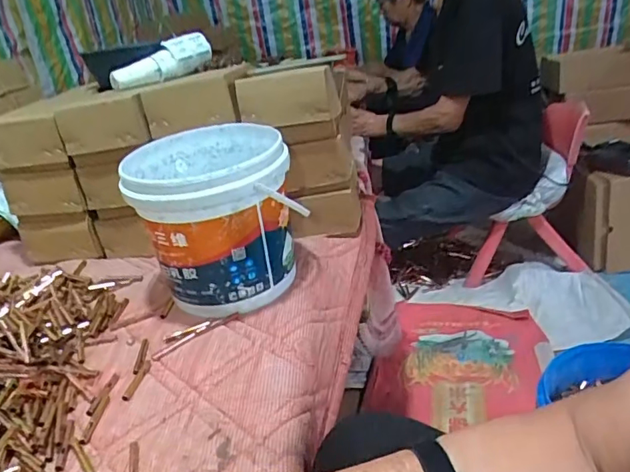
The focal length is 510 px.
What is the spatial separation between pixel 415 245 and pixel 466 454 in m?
1.288

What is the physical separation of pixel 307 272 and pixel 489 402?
0.625 meters

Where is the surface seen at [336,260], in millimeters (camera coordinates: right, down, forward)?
(33, 38, 793)

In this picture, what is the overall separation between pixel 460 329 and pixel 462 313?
3.18 inches

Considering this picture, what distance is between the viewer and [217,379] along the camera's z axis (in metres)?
0.557

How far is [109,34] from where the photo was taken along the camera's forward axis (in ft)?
5.786

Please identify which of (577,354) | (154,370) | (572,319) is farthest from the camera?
(572,319)

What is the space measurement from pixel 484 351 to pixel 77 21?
4.967ft

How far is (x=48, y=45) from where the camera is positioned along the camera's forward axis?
57.19 inches

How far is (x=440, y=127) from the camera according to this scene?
1.329 m

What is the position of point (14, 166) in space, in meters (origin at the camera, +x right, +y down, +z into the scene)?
(-0.464, -0.108, 0.795)

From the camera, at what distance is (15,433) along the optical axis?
0.505m

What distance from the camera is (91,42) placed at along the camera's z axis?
165.7 centimetres

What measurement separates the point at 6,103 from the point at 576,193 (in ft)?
4.661

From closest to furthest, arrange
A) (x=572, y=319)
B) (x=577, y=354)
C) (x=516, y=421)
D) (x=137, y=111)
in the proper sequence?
1. (x=516, y=421)
2. (x=137, y=111)
3. (x=577, y=354)
4. (x=572, y=319)

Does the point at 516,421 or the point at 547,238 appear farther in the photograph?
the point at 547,238

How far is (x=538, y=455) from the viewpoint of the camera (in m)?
0.363

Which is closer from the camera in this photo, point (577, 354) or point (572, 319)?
point (577, 354)

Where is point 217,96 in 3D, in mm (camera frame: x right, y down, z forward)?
(-141, -202, 743)

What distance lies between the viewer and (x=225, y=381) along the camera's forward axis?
0.548m

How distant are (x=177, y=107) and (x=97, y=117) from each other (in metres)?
0.118

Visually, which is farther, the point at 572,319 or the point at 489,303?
the point at 489,303

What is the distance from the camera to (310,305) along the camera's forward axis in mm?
661
